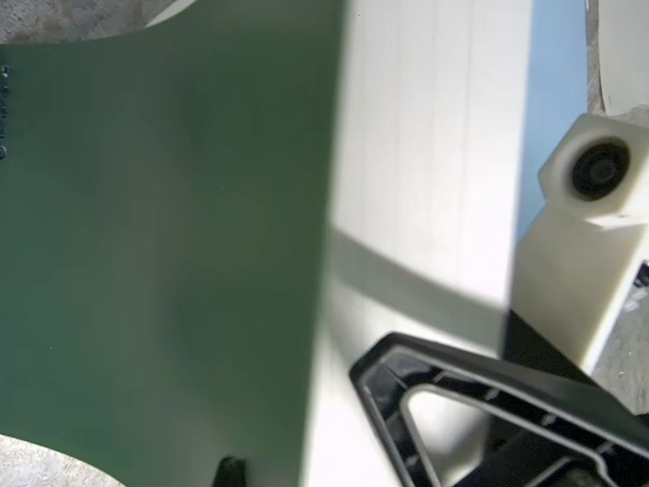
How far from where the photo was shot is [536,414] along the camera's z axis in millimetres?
121

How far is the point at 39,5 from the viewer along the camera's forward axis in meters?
0.191

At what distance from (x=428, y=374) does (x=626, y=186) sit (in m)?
0.094

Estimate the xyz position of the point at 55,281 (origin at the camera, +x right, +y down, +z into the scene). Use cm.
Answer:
(-12.5, 1.7, 17.4)

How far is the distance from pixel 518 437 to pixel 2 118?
248 millimetres

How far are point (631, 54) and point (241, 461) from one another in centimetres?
59.2

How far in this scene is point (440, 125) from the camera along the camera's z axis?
9.8 centimetres

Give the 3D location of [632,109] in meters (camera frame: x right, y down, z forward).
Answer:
(0.327, -0.139, 0.526)

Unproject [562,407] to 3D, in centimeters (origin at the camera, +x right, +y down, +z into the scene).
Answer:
(5.7, 3.8, 11.7)

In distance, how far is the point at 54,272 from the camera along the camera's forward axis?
0.174 meters

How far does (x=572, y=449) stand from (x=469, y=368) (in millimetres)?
34

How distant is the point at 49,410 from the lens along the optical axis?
0.592 ft

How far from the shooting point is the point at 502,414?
0.118m

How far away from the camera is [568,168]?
6.83 inches

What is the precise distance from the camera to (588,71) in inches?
18.55

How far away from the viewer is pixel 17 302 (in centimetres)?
18.3
